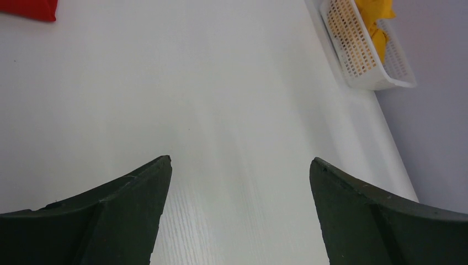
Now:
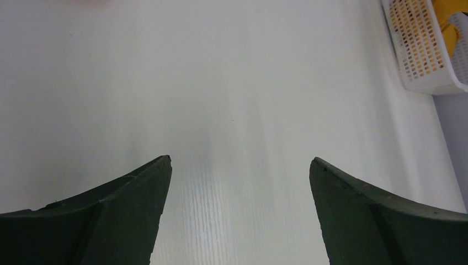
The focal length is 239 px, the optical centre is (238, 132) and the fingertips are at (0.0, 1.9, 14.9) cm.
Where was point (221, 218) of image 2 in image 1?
[195, 223]
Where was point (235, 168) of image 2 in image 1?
[205, 174]
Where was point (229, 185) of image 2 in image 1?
[200, 190]
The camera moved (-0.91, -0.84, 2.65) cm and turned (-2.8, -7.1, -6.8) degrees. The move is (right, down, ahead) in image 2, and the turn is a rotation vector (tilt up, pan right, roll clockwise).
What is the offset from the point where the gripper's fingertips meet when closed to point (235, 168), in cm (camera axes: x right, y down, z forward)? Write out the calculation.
Same point in image 1: (205, 174)
Lens distortion: small
Without the rotation = (205, 174) rotated by (2.8, 7.1, 6.8) degrees = (231, 159)
Disparity in y = 159 - 168 = -9 px, too small to triangulate
Depth ≈ 28.6 cm
Right of the camera = (x - centre x) · depth / focal length = (235 - 238) · 28.6 / 239 = -0.4 cm
Down from the camera = (y - centre y) · depth / focal length = (168 - 132) · 28.6 / 239 = 4.3 cm
From the fingertips = (right, down, depth) - fingertips = (-0.4, 4.3, 28.6) - (0.0, 1.9, 14.9) = (-0.4, 2.4, 13.7) cm
Would closing now pinch that exact spot? no
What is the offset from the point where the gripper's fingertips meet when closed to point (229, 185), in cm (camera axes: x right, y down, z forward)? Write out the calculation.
Same point in image 1: (200, 190)
Lens distortion: small
Without the rotation = (200, 190) rotated by (2.8, 7.1, 6.8) degrees = (224, 174)
Disparity in y = 174 - 185 = -11 px
Pixels from centre = 174 - 132 = 42 px
Depth = (focal length · move down - pixels from centre · move ahead) / disparity = (239 · (-0.84) - 42 · 2.65) / (-11) = (-200.76 - 111.3) / (-11) = -312.06 / (-11) = 28.4 cm
Right of the camera = (x - centre x) · depth / focal length = (229 - 238) · 28.4 / 239 = -1.1 cm
Down from the camera = (y - centre y) · depth / focal length = (185 - 132) · 28.4 / 239 = 6.3 cm
From the fingertips = (right, down, depth) - fingertips = (-1.1, 6.3, 28.4) - (0.0, 1.9, 14.9) = (-1.1, 4.4, 13.5) cm
Would closing now pinch that exact spot? no
